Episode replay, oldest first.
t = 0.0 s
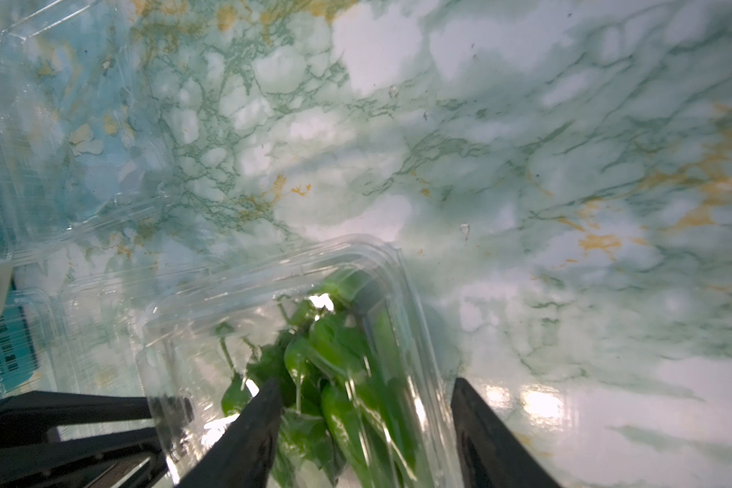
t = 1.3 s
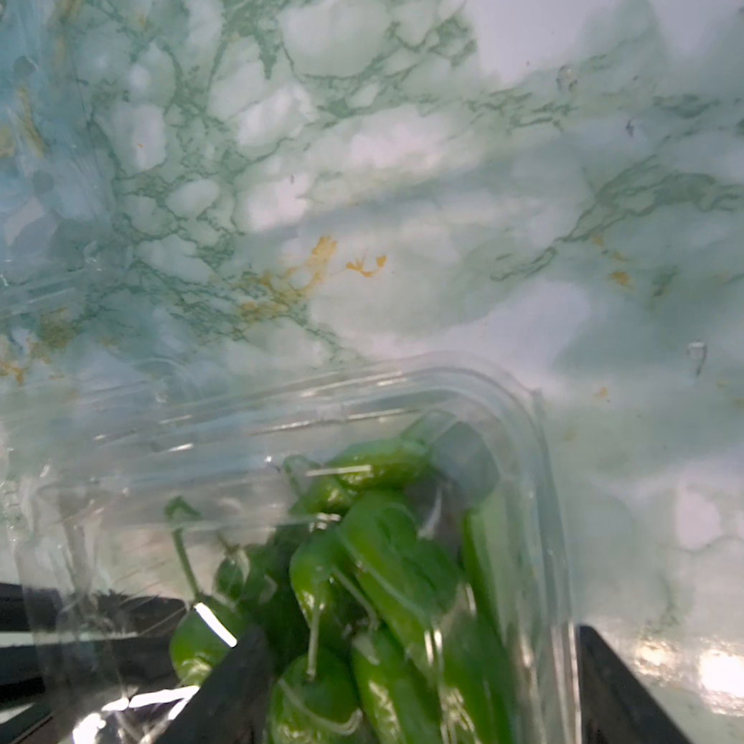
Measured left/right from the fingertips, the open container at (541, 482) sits 0.038 metres to the right.
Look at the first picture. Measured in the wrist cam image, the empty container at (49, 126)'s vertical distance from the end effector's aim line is 0.063 metres up.
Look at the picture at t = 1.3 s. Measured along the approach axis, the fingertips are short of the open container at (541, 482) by 0.047 metres.
